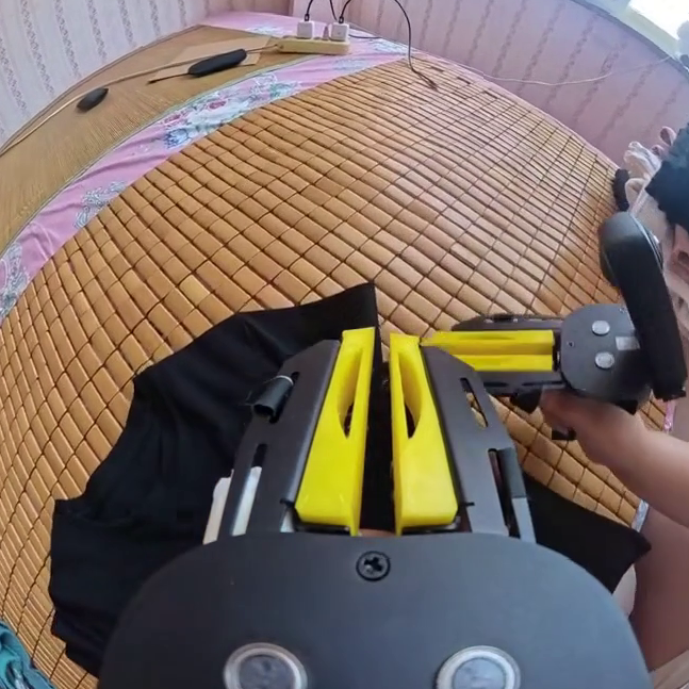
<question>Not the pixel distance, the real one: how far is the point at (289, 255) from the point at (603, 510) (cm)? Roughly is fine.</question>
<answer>53 cm.</answer>
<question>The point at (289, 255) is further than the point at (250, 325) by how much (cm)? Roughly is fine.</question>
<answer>5 cm.</answer>
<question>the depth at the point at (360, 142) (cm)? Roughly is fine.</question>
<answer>46 cm.</answer>
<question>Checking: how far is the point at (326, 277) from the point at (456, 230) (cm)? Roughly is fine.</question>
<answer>20 cm.</answer>
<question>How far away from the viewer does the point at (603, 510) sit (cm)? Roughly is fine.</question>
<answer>25 cm.</answer>
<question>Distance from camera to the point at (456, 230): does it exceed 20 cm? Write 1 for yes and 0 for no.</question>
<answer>1</answer>
